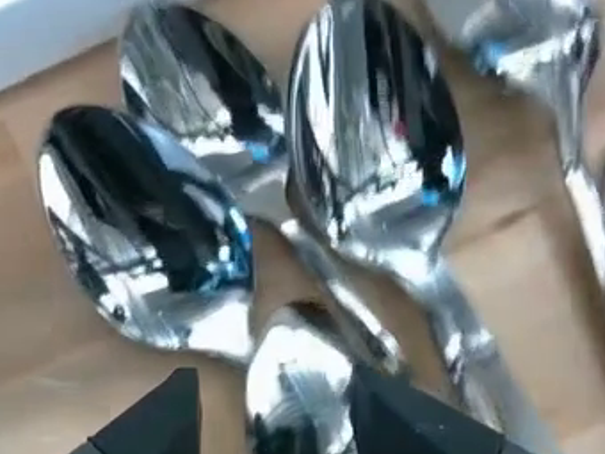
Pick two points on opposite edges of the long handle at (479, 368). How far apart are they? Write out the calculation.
Real size ≈ 1.3 cm
Edge pixels: (455, 384), (500, 356)
Size in the image = √((500 − 455)² + (384 − 356)²) = 53 px
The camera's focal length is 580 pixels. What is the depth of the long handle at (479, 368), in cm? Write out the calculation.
Depth = focal length × real size ÷ size in the image = 580 × 1.3 ÷ 53 = 14.2 cm
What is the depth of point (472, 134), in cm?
15.0
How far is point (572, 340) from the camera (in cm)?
14.8
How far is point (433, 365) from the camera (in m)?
0.145
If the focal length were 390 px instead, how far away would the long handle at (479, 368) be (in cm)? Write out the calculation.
Depth = focal length × real size ÷ size in the image = 390 × 1.3 ÷ 53 = 9.6 cm
